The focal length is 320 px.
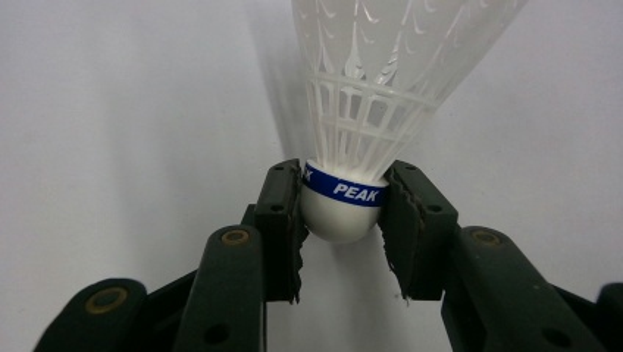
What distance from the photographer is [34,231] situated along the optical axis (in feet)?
0.47

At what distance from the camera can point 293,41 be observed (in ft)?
0.45

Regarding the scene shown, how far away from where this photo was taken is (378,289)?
12.7cm

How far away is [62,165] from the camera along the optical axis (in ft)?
0.47

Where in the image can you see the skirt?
(382, 66)

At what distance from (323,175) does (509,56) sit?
99mm

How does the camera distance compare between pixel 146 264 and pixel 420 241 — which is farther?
pixel 146 264

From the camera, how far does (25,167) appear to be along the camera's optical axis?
0.14 m

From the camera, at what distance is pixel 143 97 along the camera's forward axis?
0.14 m

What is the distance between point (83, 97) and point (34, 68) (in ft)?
0.09

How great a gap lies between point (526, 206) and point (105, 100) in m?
0.18

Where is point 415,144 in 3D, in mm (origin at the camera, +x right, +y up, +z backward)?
(42, 13, -129)

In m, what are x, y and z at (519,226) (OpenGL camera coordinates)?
(0.081, -0.020, -0.123)

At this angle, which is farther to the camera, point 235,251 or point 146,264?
point 146,264

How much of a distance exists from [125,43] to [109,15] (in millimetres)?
16

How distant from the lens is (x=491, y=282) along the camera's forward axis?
0.06 meters

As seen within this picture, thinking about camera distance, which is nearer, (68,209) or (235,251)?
(235,251)

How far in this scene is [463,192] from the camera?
0.13m
